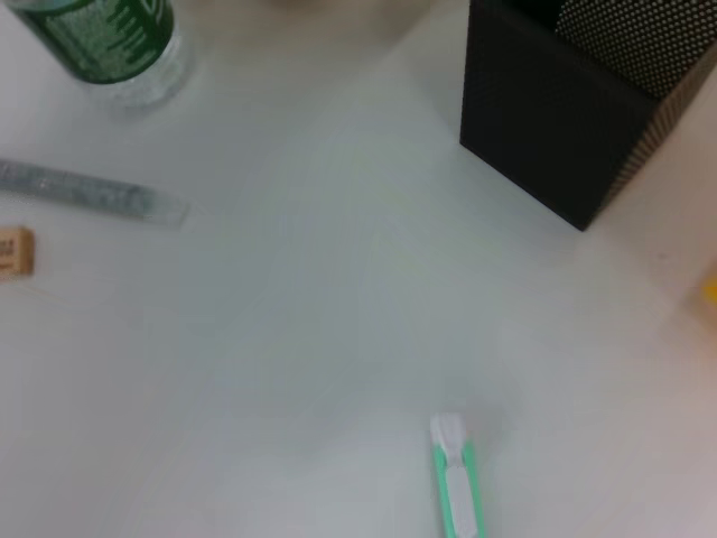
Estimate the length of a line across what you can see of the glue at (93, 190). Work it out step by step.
True span ≈ 1.6 cm
Endpoints: (89, 210), (96, 177)
Span in the image = √((96 − 89)² + (210 − 177)²) = 34 px
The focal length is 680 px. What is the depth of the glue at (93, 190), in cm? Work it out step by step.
Depth = focal length × true span ÷ span in the image = 680 × 1.6 ÷ 34 = 32.0 cm
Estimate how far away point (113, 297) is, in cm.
31.4
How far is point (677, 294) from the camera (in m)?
0.29
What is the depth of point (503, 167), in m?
0.30
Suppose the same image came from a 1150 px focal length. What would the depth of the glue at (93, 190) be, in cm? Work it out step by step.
Depth = focal length × true span ÷ span in the image = 1150 × 1.6 ÷ 34 = 54.1 cm
